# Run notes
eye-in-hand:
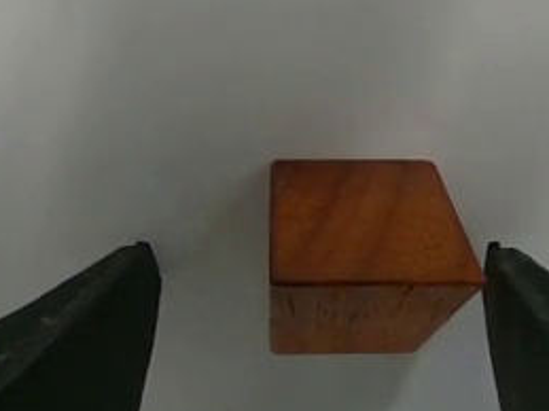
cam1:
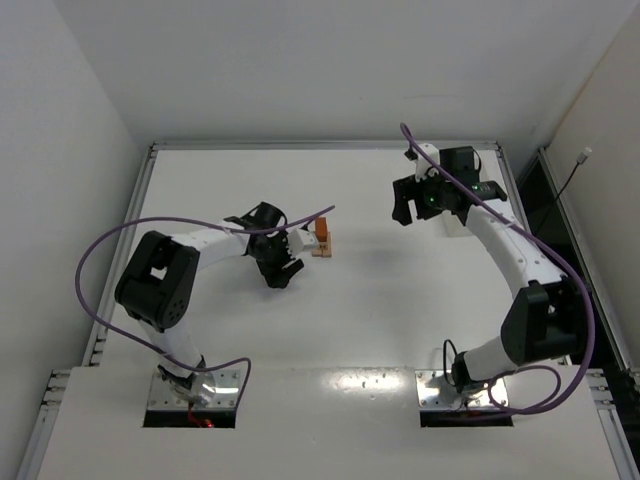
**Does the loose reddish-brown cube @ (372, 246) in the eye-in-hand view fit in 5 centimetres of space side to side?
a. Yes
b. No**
a

